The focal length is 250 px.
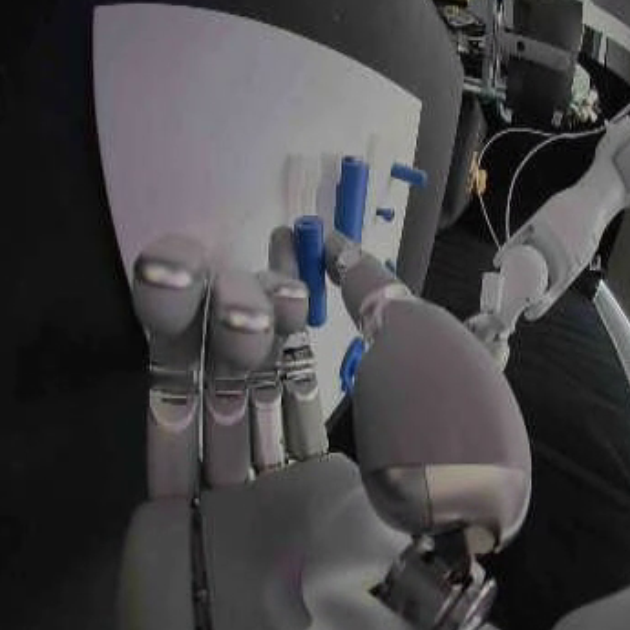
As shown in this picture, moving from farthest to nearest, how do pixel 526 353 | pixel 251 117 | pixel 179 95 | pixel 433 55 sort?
pixel 526 353, pixel 433 55, pixel 251 117, pixel 179 95

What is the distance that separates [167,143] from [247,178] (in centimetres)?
5.3

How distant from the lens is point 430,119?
358 mm

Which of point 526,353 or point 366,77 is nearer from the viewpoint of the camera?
point 366,77

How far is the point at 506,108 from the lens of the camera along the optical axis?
0.752 metres

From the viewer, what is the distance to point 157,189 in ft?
0.335

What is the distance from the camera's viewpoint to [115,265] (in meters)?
0.100

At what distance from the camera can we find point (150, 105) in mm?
84

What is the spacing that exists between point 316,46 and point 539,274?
0.349 metres

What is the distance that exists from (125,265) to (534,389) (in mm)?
1533

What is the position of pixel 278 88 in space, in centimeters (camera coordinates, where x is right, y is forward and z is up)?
(-2.5, 13.1, 11.5)

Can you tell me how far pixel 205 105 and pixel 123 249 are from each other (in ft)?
0.236

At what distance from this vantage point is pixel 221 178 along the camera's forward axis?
0.418 ft

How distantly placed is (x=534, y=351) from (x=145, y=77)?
1.765m

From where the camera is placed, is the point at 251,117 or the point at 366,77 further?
the point at 366,77

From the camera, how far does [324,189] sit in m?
0.198

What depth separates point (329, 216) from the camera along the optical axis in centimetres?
21.6

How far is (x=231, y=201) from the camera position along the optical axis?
0.138m

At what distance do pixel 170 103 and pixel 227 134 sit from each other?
0.117 feet

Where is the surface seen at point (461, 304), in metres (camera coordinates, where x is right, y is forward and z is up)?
(0.959, 1.440, 0.058)

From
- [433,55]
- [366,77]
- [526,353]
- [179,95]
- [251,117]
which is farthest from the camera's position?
[526,353]

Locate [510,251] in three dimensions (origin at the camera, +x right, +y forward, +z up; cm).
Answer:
(29.0, 29.0, 7.7)

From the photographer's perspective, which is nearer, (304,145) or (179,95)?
(179,95)
